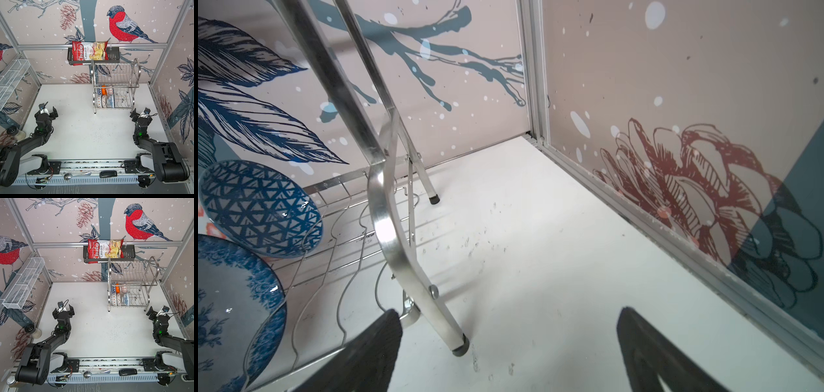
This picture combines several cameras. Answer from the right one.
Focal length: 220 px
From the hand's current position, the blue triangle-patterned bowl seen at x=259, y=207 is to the left.
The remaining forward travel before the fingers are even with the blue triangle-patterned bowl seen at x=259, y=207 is 0.175 m.
